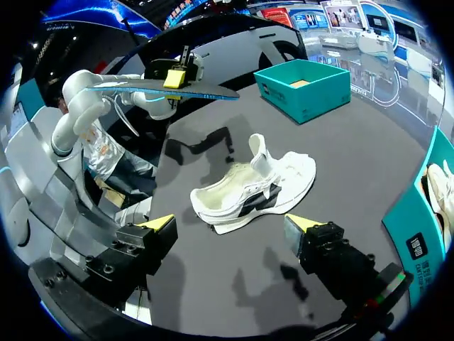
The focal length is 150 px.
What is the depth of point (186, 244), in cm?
34.1
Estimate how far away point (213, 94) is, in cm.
18.2
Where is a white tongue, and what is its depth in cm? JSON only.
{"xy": [260, 165], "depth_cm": 23.9}
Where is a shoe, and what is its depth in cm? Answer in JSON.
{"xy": [267, 185], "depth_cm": 27.0}
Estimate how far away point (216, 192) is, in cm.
32.1
